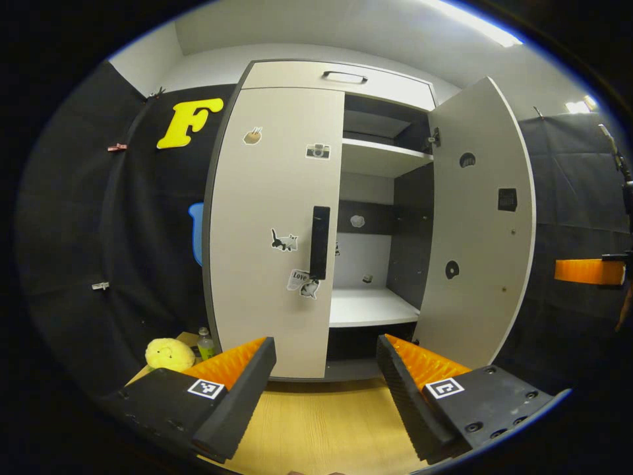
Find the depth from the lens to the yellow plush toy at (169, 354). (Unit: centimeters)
The yellow plush toy at (169, 354) sits about 46.5 centimeters away.
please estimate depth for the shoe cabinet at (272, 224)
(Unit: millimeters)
It's 396 millimeters away.
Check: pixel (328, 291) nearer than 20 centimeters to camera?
Nope
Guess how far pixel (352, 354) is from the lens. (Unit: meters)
It's roughly 0.563 meters from the lens.
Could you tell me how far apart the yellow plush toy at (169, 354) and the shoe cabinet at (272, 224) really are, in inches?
~24.5 inches
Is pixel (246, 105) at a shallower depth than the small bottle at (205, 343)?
Yep
